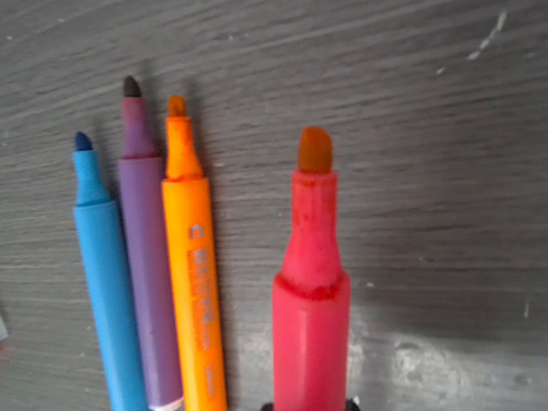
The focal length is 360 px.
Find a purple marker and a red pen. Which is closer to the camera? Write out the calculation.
Purple marker: pixel (141, 167), depth ≈ 12.4 cm
Red pen: pixel (310, 284), depth ≈ 6.2 cm
Comparison: 6.2 < 12.4
Closer: red pen
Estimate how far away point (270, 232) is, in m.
0.123
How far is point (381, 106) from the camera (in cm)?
10.2
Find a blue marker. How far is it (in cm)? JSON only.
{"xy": [98, 225], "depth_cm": 14.0}
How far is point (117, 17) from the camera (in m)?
0.130
